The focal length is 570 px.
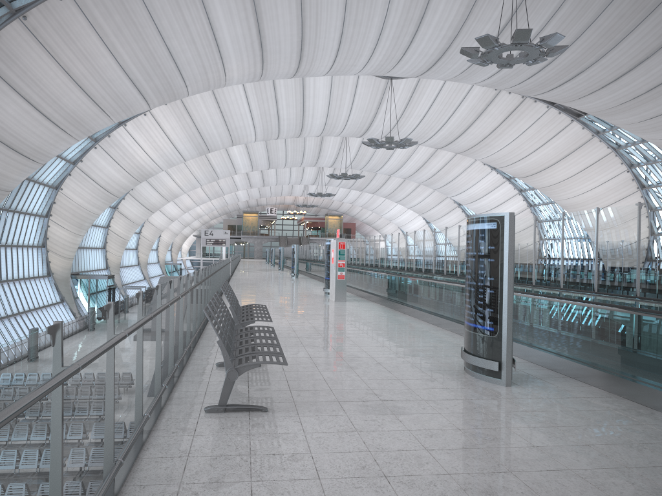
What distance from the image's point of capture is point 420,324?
11616 millimetres

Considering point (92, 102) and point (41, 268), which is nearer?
point (92, 102)

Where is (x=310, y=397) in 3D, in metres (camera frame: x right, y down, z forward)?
(-0.20, 1.44, 5.51)

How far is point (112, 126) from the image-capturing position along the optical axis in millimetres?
39647

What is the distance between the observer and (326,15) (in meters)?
26.0

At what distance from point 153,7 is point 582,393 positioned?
23.1 meters

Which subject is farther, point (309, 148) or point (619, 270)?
point (309, 148)

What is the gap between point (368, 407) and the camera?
521 centimetres

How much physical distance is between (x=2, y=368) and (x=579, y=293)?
8564 millimetres

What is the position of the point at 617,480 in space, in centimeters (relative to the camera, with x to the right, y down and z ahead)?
(181, 146, 361)

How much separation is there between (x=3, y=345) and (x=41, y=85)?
26.3m

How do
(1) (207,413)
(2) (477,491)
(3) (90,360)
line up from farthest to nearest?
(1) (207,413), (2) (477,491), (3) (90,360)

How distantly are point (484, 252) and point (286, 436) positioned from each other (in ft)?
10.7

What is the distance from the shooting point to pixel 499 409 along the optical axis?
5.22 m

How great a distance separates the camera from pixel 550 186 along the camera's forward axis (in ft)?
169

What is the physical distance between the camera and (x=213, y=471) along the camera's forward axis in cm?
360

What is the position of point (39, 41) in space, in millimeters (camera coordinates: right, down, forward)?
(-11632, -8276, 22898)

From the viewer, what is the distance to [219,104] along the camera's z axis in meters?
41.7

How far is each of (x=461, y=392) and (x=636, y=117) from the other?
112 feet

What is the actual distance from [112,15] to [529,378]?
22.7 m

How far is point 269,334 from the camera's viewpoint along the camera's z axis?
6.51 m

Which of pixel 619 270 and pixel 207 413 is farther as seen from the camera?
pixel 619 270

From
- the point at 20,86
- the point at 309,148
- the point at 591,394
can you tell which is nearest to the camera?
the point at 591,394
